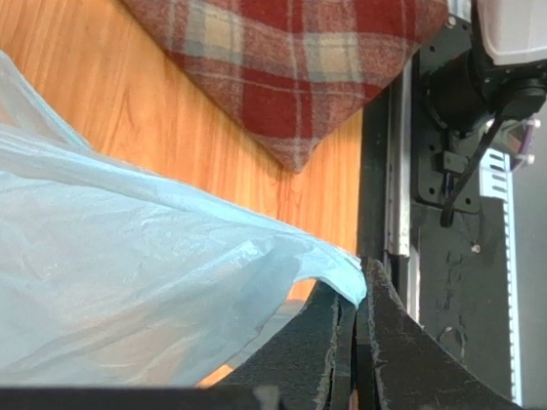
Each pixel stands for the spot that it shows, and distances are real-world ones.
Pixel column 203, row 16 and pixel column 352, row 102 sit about one hundred twenty-two millimetres from each other.
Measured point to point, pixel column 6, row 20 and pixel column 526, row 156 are four hundred fifty millimetres apart.
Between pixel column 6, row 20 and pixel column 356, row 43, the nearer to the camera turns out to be pixel column 6, row 20.
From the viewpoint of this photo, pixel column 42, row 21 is four hundred twenty-nine millimetres away.
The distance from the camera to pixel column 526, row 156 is five hundred eighty-nine millimetres.
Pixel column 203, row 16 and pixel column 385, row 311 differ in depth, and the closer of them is pixel column 385, row 311.
